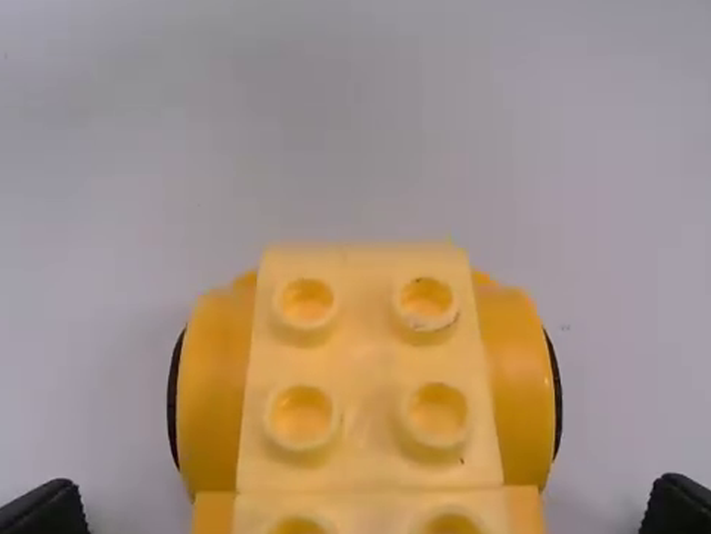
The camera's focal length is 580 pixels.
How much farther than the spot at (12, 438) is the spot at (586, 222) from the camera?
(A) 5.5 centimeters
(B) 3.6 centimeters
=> B
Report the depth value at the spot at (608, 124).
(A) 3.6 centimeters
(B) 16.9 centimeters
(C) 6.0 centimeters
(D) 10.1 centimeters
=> B
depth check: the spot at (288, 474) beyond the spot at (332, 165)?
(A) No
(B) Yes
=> A
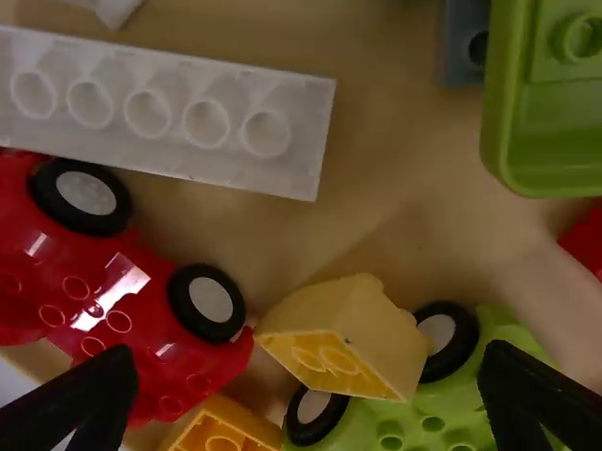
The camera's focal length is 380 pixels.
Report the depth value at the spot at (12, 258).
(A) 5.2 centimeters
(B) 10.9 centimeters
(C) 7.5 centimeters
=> B
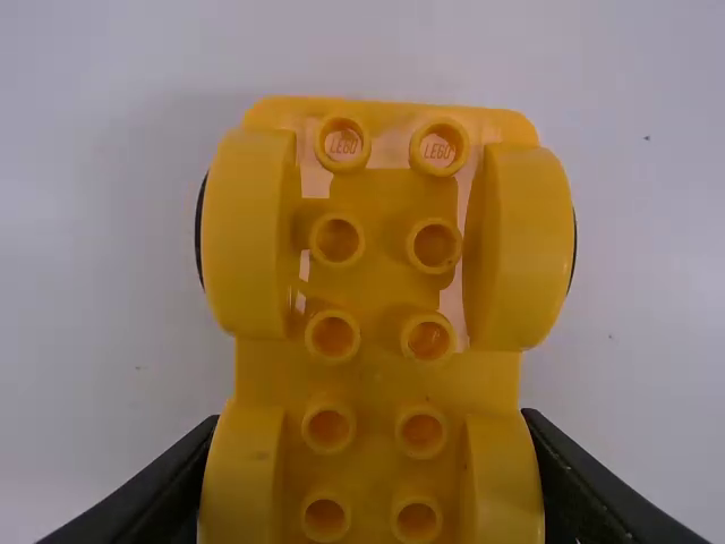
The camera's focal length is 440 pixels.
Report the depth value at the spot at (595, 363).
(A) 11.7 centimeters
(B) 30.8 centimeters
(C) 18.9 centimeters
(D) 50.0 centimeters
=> A
